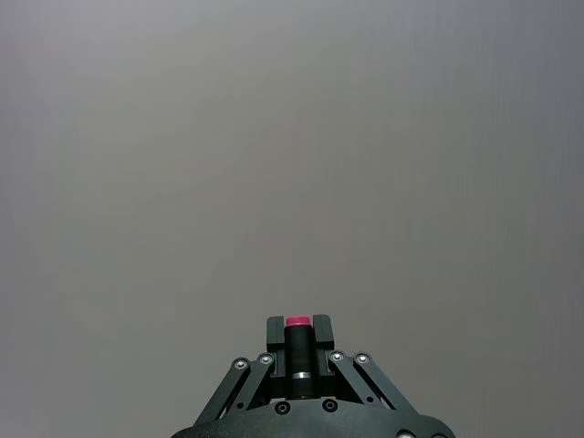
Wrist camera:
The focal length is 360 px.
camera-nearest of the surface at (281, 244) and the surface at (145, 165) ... The surface at (281, 244).
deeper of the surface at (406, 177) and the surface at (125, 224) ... The surface at (125, 224).
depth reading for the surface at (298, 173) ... 28.2 centimetres.
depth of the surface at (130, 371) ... 38.1 centimetres.
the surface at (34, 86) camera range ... 45.9 centimetres.
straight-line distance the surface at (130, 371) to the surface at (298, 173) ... 28.4 centimetres.
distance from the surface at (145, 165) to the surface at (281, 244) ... 17.5 centimetres.
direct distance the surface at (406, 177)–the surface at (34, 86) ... 48.4 centimetres.
